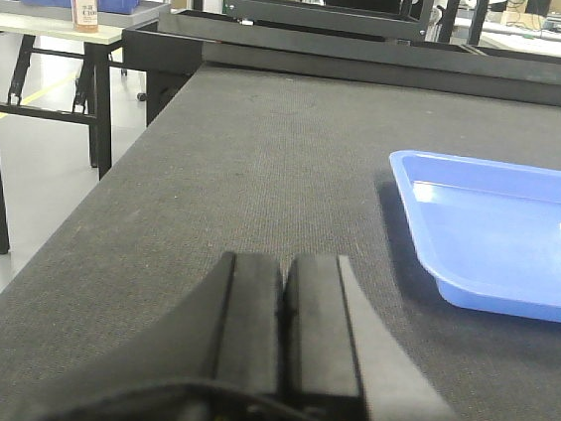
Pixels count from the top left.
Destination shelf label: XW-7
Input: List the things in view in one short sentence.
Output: In view are a blue tray, a dark grey tabletop, dark gripper fingers, and other tables in the background.
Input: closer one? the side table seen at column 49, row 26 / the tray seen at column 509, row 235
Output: the tray
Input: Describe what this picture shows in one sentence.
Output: A gripper is held over a dark grey tabletop with a shallow blue tray on its right side, and other tables stand in the background.
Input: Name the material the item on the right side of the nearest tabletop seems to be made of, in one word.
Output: Plastic
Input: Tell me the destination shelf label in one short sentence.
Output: The destination shelf label is XW-7.
